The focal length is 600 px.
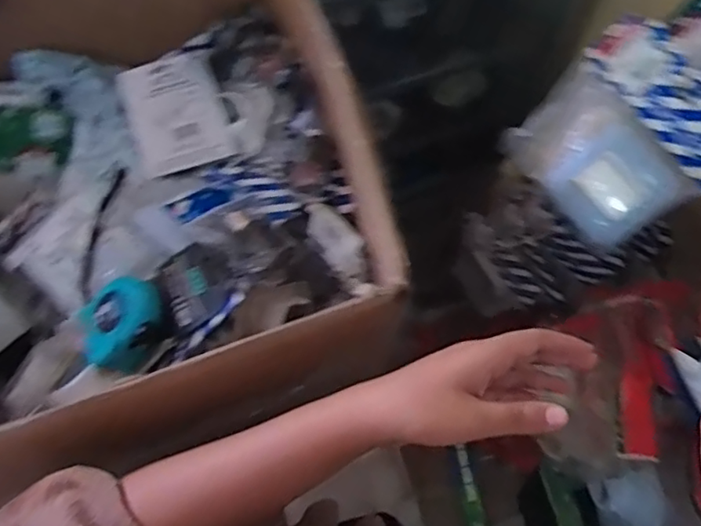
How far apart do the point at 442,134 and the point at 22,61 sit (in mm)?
836

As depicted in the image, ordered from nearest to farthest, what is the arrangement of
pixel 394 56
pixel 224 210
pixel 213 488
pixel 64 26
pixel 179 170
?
1. pixel 213 488
2. pixel 224 210
3. pixel 179 170
4. pixel 64 26
5. pixel 394 56

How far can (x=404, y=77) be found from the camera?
114.3cm

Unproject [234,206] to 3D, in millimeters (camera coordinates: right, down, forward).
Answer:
(-110, -54, 572)

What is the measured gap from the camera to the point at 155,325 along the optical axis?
1.670ft

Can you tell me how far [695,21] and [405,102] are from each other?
0.682 m

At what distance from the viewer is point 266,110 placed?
2.068 ft

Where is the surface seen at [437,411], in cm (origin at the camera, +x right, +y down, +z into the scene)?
(4.8, 8.3, 33.6)

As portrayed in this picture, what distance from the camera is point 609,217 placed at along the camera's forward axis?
503 mm

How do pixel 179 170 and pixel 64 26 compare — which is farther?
pixel 64 26

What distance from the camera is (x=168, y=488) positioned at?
0.380 m

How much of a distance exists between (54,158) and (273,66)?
0.286 meters

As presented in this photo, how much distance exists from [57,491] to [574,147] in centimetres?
46.2

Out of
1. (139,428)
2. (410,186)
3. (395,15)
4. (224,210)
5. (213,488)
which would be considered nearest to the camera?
(213,488)

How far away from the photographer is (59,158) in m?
0.698

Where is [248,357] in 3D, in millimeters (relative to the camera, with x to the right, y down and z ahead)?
(-71, 66, 419)

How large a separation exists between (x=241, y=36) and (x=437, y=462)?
95.8cm

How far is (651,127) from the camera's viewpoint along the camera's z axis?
19.08 inches

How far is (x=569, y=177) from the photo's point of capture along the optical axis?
505 mm

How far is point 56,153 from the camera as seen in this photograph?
0.694m

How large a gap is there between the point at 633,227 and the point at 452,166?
0.870 m

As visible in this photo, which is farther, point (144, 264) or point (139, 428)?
point (144, 264)

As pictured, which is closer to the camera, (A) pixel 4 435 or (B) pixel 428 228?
(A) pixel 4 435
